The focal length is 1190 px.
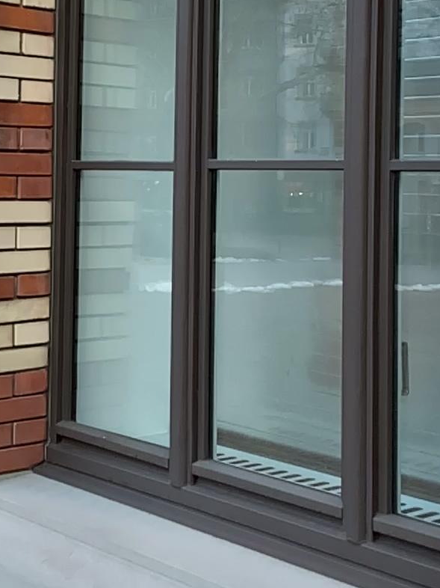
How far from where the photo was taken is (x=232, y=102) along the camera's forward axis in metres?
3.36

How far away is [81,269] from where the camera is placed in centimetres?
381

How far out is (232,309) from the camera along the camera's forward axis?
120 inches

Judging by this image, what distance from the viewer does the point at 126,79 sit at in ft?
12.1

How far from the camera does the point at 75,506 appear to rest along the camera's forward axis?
10.4 ft

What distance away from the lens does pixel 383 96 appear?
2.59 m

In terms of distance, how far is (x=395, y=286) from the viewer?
2.65 meters

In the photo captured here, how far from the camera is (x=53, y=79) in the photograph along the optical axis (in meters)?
3.39

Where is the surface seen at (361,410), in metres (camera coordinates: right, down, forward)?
(0.30, 0.25, 2.65)

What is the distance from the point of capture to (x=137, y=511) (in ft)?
10.1
